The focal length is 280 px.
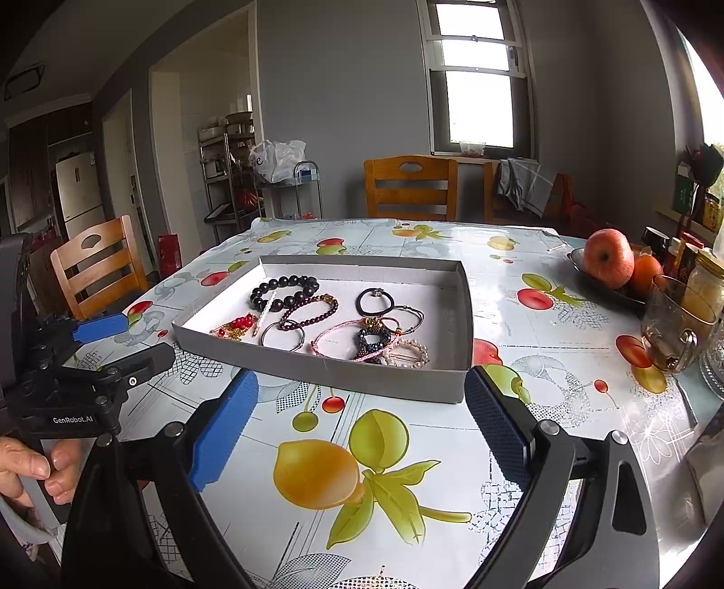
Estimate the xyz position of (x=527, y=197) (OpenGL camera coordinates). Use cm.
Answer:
(71.4, 42.2, -96.6)

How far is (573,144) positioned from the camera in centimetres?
88.7

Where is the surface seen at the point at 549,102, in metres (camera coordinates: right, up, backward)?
(0.908, 0.925, -0.841)

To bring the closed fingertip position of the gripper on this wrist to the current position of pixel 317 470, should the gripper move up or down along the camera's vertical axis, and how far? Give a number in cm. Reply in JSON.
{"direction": "down", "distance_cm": 7.6}

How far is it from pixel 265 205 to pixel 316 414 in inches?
63.84

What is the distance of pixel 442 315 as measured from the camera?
0.30 meters

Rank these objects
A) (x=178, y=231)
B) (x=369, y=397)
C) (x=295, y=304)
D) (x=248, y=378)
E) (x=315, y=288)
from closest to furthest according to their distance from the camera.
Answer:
(x=248, y=378), (x=369, y=397), (x=295, y=304), (x=315, y=288), (x=178, y=231)

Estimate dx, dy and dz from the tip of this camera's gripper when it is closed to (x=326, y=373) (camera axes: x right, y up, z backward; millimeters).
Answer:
(-26, -22, -81)

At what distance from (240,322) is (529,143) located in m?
1.50

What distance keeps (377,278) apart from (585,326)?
28.1cm

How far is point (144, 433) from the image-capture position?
0.17 meters

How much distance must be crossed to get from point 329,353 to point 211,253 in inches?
18.01

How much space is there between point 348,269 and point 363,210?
3.727ft

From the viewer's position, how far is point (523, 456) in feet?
0.20

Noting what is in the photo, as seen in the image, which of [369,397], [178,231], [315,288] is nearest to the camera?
[369,397]

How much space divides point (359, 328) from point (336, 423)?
0.12m

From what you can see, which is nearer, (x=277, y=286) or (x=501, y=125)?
(x=277, y=286)

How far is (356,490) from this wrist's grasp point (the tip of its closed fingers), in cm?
8.3

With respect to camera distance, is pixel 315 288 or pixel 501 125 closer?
pixel 315 288

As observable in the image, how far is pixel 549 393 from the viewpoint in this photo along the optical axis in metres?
0.18

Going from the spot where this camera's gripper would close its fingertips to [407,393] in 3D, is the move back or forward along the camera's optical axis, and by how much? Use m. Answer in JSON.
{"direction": "forward", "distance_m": 0.070}

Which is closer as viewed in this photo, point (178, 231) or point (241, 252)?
point (241, 252)

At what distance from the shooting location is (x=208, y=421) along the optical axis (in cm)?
7.4

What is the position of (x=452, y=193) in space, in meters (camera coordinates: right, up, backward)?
(0.415, 0.455, -1.118)

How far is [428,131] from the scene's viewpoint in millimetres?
1150

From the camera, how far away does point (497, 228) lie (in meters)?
0.57

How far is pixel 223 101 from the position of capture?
2136 millimetres
